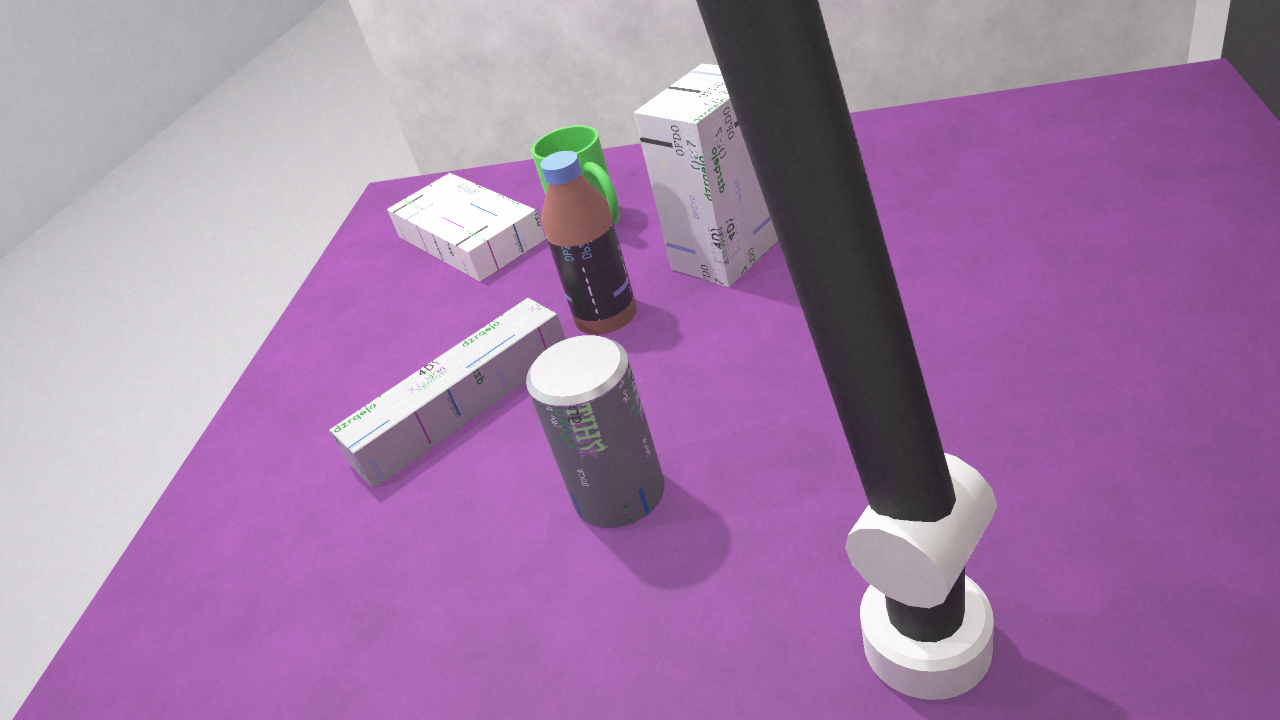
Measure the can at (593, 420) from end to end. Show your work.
Physical size ≈ 13.2 cm
Edge pixels: (566, 339), (628, 524)
Apparent size = √((628 − 566)² + (524 − 339)²) = 195 px
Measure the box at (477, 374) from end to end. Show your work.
Physical size ≈ 20.3 cm
Edge pixels: (348, 461), (559, 320)
Apparent size = √((559 − 348)² + (461 − 320)²) = 254 px
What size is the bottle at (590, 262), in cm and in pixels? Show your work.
Physical size ≈ 15.9 cm
Edge pixels: (554, 153), (613, 330)
Apparent size = √((613 − 554)² + (330 − 153)²) = 187 px
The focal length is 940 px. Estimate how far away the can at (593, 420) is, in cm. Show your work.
Distance = focal length × physical size / apparent size = 940 × 13.2 / 195 = 63.6 cm
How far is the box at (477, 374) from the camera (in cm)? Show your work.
Distance = focal length × physical size / apparent size = 940 × 20.3 / 254 = 75.1 cm
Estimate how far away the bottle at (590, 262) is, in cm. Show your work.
Distance = focal length × physical size / apparent size = 940 × 15.9 / 187 = 79.9 cm
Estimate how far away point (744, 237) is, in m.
0.82
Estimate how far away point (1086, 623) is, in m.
0.51
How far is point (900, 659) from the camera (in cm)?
48.6
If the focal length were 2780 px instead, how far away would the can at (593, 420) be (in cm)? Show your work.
Distance = focal length × physical size / apparent size = 2780 × 13.2 / 195 = 188.2 cm
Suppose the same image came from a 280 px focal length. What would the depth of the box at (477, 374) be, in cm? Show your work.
Distance = focal length × physical size / apparent size = 280 × 20.3 / 254 = 22.4 cm
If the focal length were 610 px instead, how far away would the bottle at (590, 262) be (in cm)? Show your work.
Distance = focal length × physical size / apparent size = 610 × 15.9 / 187 = 51.9 cm
